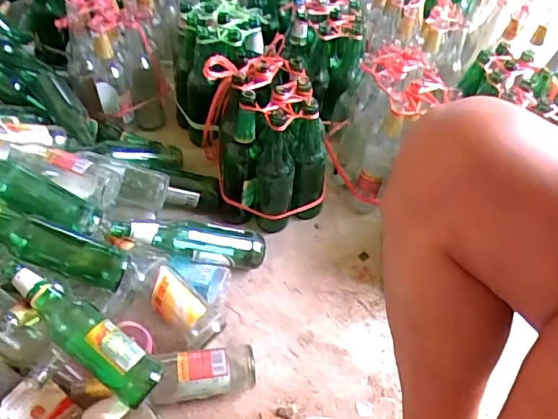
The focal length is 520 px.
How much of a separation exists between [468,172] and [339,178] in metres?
0.706

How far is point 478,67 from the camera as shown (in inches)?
39.68

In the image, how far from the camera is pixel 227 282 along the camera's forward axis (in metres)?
0.897

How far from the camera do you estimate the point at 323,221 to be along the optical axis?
40.67 inches

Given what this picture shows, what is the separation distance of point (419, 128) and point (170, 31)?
3.235 feet

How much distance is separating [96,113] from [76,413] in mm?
649

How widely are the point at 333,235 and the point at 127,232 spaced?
1.298 feet

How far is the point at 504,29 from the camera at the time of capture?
1.174 meters

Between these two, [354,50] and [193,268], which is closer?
[193,268]

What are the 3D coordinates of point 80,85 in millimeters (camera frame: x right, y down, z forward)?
(-418, -260, 1095)

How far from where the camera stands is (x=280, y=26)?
1256mm

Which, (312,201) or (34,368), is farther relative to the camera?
(312,201)

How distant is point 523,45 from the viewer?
1.164m

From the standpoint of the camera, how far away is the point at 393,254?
1.537 ft

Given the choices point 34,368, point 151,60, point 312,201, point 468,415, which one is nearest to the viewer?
point 468,415

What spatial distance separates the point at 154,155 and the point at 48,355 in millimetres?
438

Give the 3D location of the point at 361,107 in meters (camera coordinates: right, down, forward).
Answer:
(0.161, -0.200, 1.018)

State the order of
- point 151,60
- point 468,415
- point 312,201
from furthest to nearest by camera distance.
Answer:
point 151,60 → point 312,201 → point 468,415

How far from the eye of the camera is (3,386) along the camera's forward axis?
0.703m

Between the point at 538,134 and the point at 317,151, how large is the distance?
0.557m

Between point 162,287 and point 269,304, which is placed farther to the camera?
point 269,304

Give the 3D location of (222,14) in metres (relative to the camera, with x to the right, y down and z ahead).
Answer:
(-0.111, -0.383, 1.022)

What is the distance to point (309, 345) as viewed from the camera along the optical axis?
86.6 centimetres
